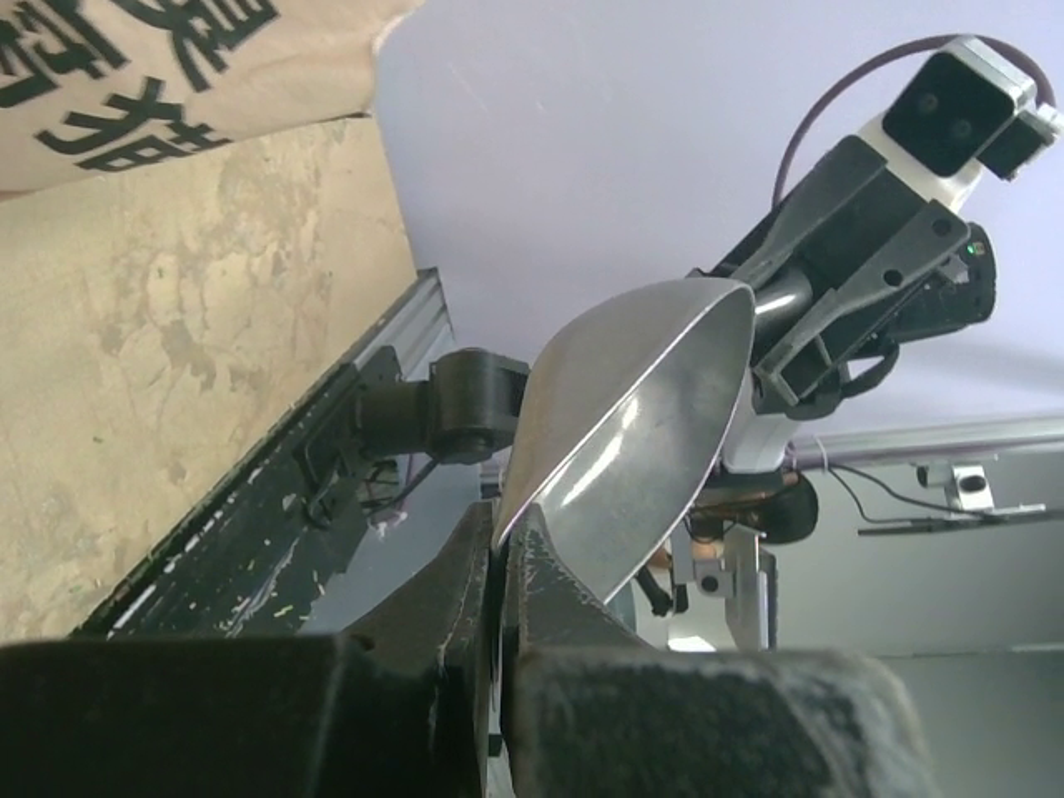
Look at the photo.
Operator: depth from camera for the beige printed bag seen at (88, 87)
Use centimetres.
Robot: 11.5 centimeters
